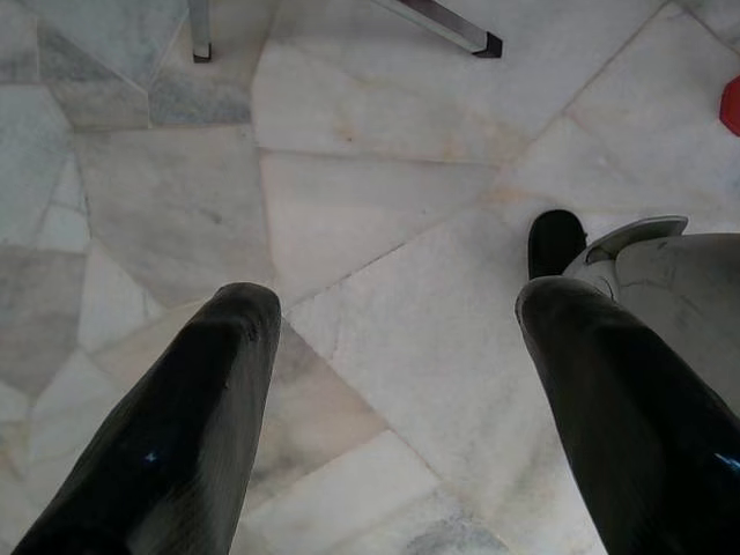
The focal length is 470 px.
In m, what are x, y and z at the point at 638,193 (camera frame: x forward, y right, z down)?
(0.585, 0.327, -0.105)

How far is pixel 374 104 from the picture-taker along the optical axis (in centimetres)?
62.5

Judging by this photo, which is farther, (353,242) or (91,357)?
(91,357)

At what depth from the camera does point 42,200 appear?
0.75m

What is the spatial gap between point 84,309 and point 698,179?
0.90m

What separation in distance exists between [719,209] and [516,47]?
0.32 metres

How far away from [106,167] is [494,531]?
2.584ft

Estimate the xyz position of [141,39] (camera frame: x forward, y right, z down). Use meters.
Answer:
(0.677, -0.340, -0.346)

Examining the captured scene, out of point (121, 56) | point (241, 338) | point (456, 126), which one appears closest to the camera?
point (241, 338)

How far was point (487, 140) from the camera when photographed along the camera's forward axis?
60.5cm

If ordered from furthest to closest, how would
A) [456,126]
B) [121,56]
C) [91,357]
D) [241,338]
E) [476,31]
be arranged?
[91,357] → [121,56] → [456,126] → [476,31] → [241,338]

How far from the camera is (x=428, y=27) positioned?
0.49 m

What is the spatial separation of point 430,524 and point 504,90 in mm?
610

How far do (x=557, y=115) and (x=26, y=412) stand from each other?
38.44 inches

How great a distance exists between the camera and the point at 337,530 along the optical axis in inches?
28.22

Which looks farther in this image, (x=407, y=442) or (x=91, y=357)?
(x=91, y=357)

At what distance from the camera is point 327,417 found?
0.69 meters

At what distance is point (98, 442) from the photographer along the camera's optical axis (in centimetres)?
6.4

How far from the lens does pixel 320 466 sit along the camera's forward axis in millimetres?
707

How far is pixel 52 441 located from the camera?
816 mm

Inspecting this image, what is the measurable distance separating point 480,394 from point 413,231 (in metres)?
0.24

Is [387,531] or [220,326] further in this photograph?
[387,531]

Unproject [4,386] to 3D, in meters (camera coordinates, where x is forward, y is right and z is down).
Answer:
(0.820, -0.653, 0.190)
